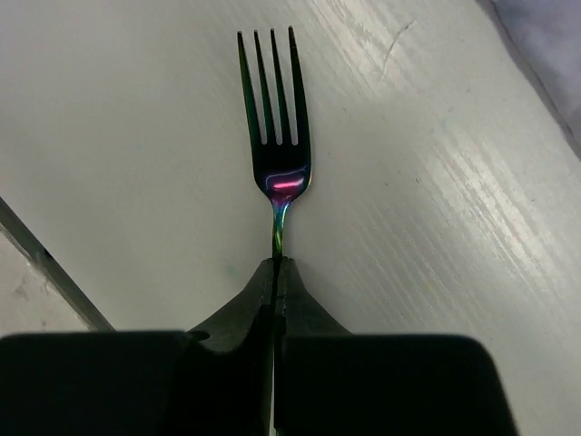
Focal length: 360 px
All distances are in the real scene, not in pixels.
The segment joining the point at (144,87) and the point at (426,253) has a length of 13.1 centimeters.
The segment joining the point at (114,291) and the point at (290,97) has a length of 12.5 centimeters.
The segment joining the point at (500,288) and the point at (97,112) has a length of 18.1 centimeters.
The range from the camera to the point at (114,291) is 17.5 centimeters.
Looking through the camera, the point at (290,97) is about 13.4 centimeters away.
